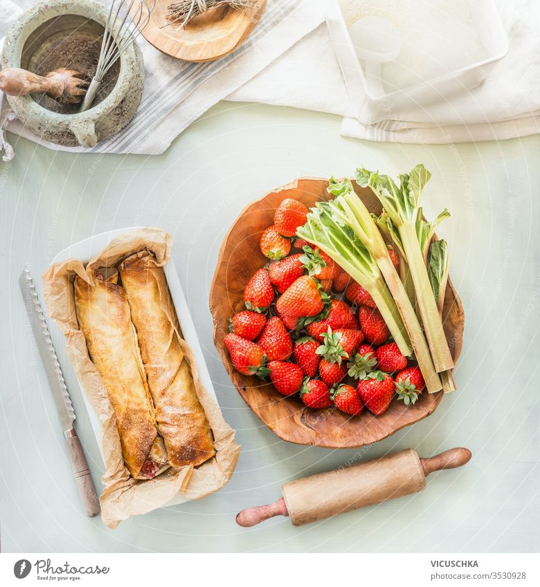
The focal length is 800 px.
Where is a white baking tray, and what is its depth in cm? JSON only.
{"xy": [179, 307], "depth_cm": 97.0}
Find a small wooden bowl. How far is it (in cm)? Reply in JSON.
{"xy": [266, 394], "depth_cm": 96.5}
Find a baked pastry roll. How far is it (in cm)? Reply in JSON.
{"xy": [166, 362], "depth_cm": 96.6}
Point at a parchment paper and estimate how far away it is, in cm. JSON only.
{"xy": [90, 379], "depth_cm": 94.9}
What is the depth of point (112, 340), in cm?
96.5
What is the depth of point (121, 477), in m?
0.956
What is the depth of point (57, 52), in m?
0.995
